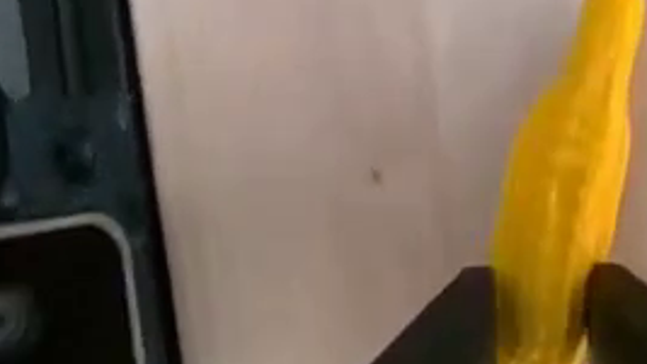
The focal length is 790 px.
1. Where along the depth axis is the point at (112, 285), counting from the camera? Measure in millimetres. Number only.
127
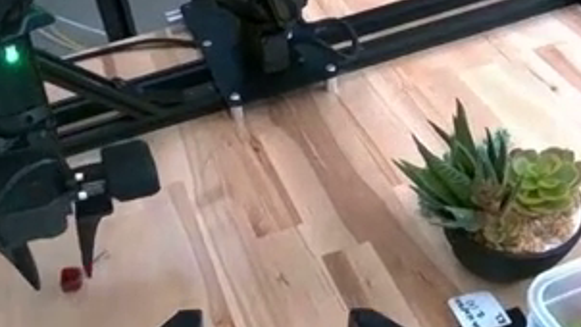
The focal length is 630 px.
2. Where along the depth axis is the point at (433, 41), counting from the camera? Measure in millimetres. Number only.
731
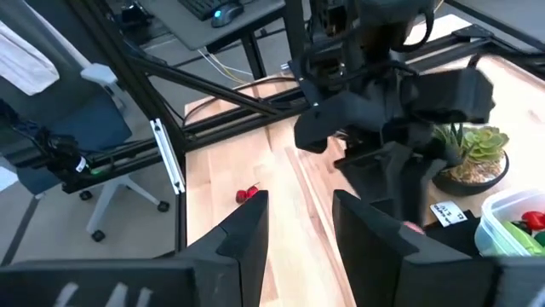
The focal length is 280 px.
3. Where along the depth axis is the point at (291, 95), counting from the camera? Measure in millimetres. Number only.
644
